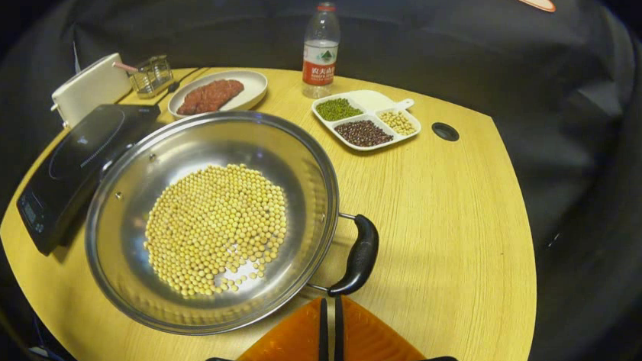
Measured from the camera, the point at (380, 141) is 35 cm away.
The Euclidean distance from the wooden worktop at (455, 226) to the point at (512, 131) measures 42 cm.
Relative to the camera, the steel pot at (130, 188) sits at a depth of 23 cm.
